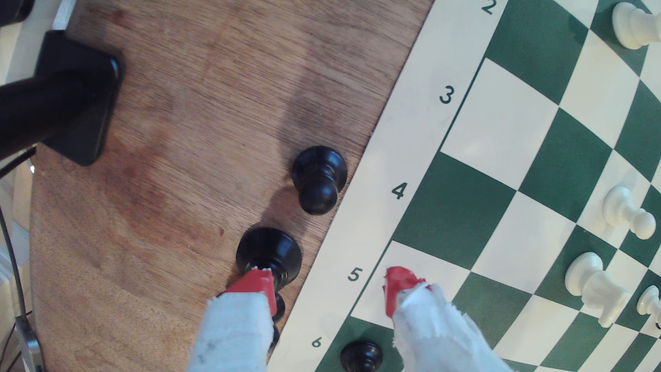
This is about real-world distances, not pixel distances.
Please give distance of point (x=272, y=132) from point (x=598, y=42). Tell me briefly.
Estimated: 13.3 cm.
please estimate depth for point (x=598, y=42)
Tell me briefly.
Approximately 13.1 cm.
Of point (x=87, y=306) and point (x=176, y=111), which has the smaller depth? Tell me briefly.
The closer one is point (x=176, y=111).
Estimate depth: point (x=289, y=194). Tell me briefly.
I'd say 14.9 cm.
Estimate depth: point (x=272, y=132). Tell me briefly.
I'd estimate 14.1 cm.
